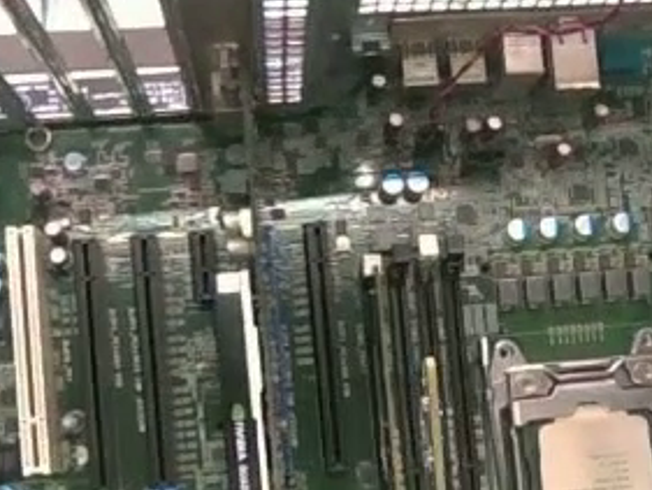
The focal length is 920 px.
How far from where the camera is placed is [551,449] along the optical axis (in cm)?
32.7

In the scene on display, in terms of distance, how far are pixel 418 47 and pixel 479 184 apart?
5.5cm

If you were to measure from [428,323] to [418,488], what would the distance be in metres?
0.061

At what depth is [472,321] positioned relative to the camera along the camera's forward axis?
1.125ft

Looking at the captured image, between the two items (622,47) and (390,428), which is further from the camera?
(622,47)

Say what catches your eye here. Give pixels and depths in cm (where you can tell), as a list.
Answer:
- ram (437, 486)
- silver processor (599, 474): 32.6 cm

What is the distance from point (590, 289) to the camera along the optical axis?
13.44 inches

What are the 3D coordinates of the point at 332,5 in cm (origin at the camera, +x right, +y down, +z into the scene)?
(0.3, -6.6, 26.8)

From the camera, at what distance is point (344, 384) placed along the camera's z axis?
1.103 ft

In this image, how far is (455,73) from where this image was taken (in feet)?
1.132

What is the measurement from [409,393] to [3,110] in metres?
0.172

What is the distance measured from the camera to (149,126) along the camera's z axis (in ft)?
1.156

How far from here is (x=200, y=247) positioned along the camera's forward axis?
33.8 centimetres

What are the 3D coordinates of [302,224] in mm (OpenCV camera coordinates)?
(-8, -7, 346)

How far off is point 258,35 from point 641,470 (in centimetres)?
20.4

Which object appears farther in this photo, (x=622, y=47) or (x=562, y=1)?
(x=622, y=47)

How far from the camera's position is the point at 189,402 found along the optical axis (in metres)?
0.331

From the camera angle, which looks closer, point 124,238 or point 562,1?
point 562,1
